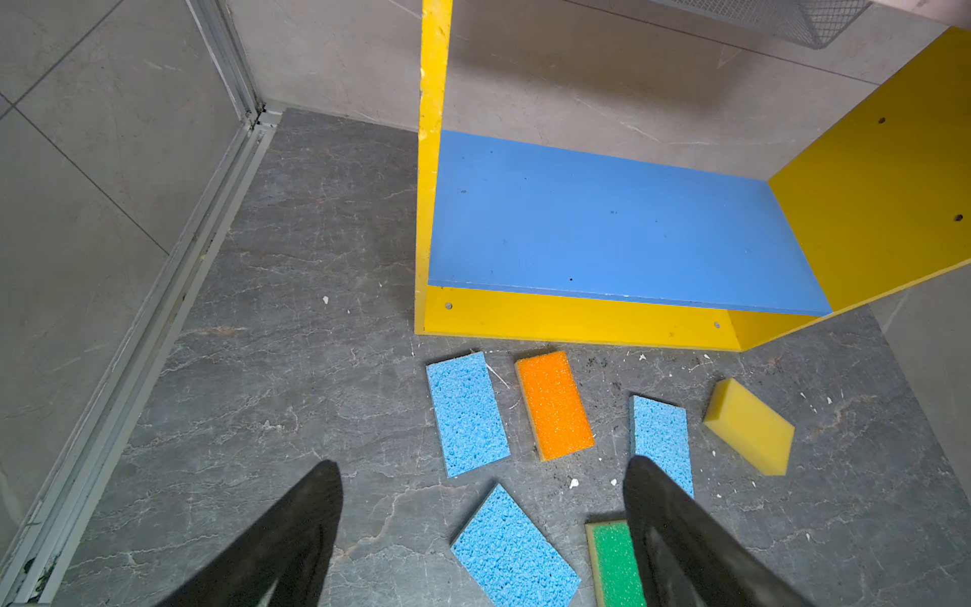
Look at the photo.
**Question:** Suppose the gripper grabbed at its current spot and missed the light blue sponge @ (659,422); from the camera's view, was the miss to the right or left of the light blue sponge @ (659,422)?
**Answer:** left

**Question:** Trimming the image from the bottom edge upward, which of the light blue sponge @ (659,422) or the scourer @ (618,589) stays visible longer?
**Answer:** the light blue sponge

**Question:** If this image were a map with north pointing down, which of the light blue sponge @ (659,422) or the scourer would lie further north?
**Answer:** the scourer

